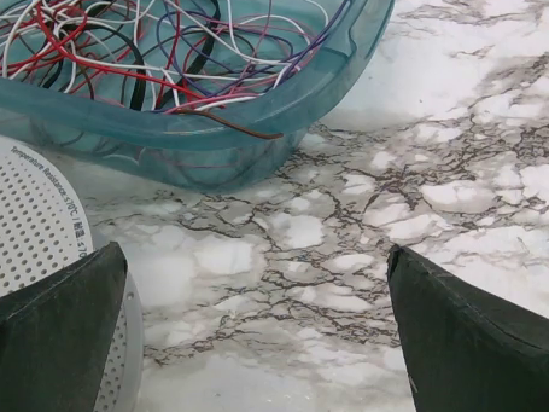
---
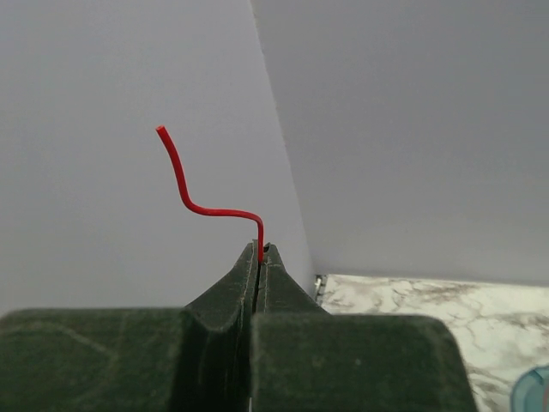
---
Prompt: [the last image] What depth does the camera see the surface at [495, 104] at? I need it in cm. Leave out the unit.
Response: 49.8

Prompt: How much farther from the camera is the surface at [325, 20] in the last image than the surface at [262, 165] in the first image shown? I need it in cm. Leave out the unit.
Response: 23.0

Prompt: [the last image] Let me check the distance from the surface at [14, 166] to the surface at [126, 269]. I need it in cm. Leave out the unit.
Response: 11.5

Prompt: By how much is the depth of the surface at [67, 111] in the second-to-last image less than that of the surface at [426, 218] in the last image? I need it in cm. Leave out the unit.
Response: 44.0

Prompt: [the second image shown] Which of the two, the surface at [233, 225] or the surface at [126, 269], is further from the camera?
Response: surface at [233, 225]

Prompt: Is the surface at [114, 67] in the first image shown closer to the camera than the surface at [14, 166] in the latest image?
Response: no

